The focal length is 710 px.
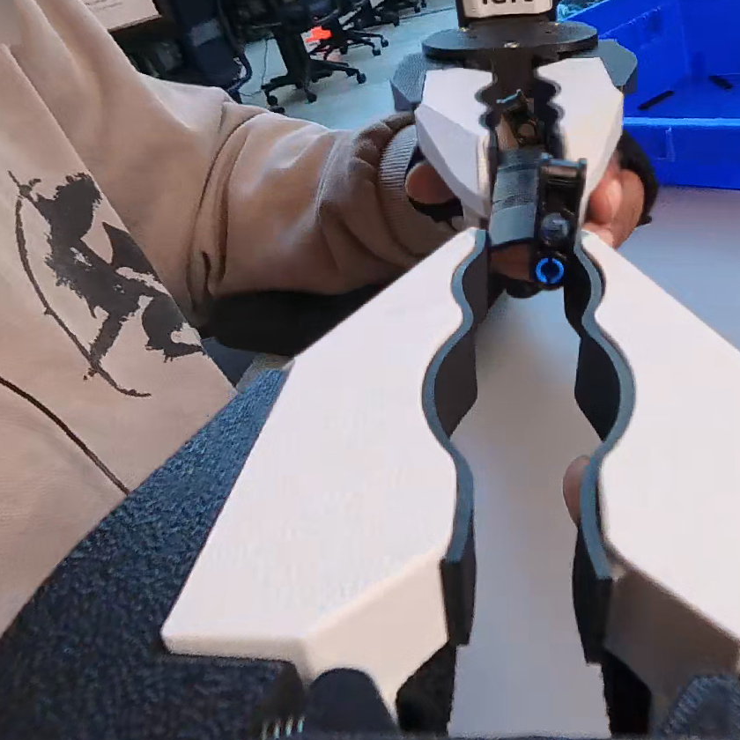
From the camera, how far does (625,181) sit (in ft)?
0.844

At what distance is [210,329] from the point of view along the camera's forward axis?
1.514 feet

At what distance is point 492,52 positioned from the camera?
10.24 inches

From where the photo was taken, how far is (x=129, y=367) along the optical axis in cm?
33.1

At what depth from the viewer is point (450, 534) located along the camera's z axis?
7.5 cm

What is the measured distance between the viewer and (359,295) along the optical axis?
0.406 meters

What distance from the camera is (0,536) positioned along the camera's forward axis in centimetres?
25.5

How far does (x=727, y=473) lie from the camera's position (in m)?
0.074

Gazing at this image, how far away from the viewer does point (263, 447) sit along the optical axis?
8.9 centimetres
